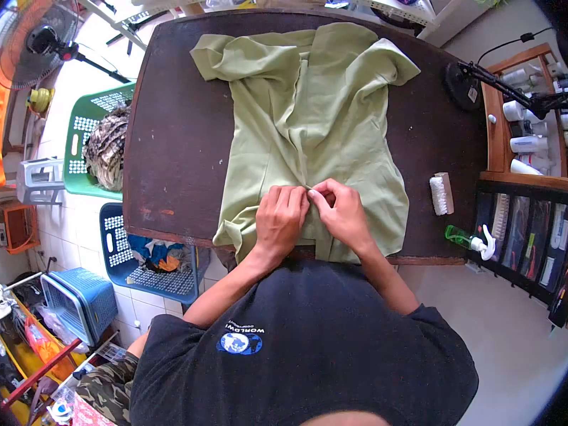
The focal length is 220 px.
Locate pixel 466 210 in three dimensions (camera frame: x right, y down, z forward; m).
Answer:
(0.470, -0.005, 0.415)

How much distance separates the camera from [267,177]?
16.45 inches

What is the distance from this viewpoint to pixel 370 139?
40.8 cm

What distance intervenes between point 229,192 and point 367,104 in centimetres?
34.3

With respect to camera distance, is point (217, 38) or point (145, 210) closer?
point (217, 38)

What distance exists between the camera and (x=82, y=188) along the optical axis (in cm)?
64.5

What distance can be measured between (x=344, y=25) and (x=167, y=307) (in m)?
1.611

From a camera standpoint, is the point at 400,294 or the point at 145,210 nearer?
the point at 400,294

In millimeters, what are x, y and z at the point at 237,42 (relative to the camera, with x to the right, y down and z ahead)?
(-94, -366, 355)

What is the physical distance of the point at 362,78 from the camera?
1.214ft

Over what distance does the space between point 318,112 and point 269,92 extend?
0.108 meters

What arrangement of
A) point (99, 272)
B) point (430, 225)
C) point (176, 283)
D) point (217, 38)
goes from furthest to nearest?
point (99, 272)
point (176, 283)
point (430, 225)
point (217, 38)

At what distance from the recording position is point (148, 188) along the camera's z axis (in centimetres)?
43.4

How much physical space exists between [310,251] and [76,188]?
998 millimetres

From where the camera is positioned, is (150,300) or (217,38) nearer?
(217,38)

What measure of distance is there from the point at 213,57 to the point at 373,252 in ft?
1.613

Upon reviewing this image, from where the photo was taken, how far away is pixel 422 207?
1.431ft

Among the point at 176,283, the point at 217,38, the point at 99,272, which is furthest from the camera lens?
the point at 99,272

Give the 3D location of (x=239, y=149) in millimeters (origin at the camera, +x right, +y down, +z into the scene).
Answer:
(-85, -124, 405)

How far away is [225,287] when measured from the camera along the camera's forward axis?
0.389 meters

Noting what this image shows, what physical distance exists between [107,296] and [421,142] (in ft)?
6.087

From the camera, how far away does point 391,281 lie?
0.354 metres

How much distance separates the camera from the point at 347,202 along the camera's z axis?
355 millimetres
